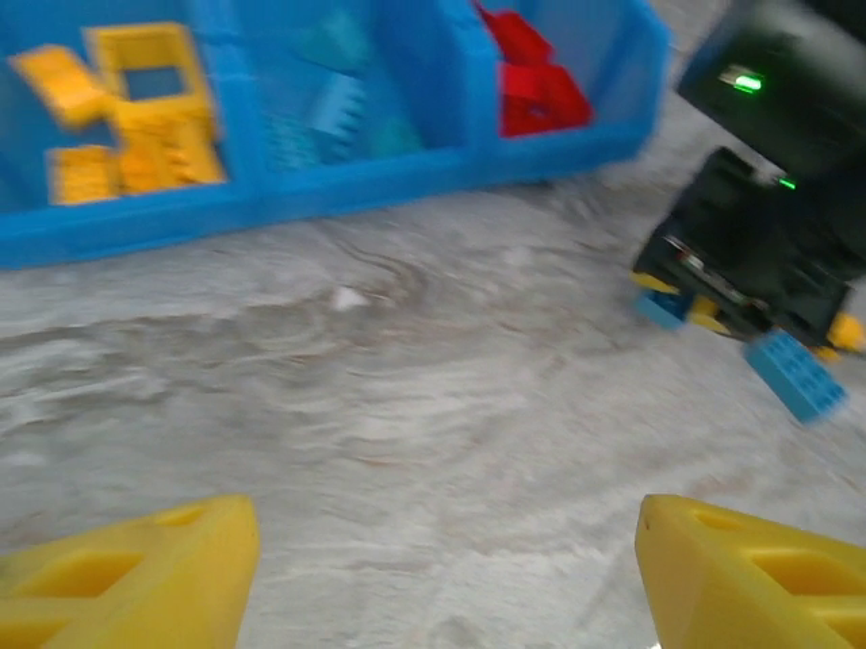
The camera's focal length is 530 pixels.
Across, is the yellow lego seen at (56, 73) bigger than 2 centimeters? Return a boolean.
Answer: true
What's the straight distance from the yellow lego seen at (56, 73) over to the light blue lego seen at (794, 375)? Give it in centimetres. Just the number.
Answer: 55.3
